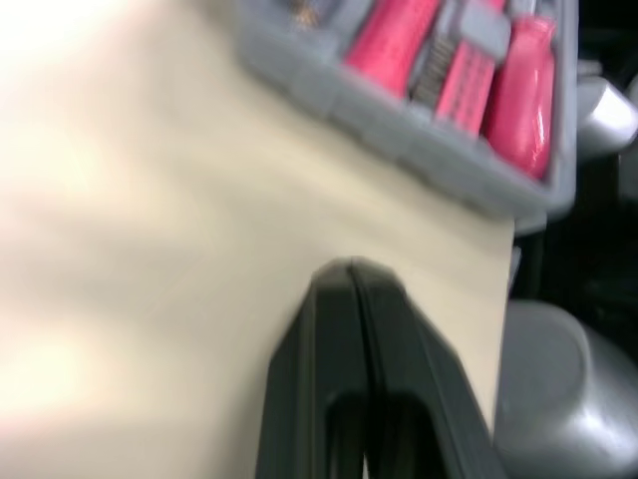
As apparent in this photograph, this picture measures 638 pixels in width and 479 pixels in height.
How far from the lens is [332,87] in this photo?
109 millimetres

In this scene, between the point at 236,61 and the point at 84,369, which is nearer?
the point at 84,369

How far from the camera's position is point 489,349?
0.358 ft

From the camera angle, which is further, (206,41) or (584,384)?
(584,384)

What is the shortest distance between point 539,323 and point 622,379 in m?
0.042

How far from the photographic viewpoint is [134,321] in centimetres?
8.0

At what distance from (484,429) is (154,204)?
8.0cm

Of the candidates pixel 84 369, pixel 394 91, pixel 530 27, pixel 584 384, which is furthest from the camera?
pixel 584 384

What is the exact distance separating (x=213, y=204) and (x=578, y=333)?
0.196 metres

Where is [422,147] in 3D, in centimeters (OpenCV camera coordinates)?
(3.0, -2.8, 11.6)

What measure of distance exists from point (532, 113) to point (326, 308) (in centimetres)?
10.8

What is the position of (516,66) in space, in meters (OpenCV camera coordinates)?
(0.071, -0.063, 0.140)

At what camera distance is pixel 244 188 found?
3.96 inches

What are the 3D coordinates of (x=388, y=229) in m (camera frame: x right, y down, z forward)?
(0.019, -0.003, 0.112)

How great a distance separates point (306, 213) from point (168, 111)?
4.4cm

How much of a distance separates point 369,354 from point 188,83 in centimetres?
8.6

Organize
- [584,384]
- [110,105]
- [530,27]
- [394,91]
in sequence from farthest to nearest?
[584,384]
[530,27]
[394,91]
[110,105]

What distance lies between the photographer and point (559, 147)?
12.9 cm

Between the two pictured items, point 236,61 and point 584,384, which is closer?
point 236,61

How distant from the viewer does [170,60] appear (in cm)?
10.5

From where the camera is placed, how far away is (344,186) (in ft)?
0.367

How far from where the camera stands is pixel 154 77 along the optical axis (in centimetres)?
10.2

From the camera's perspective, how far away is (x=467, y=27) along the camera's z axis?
139 mm
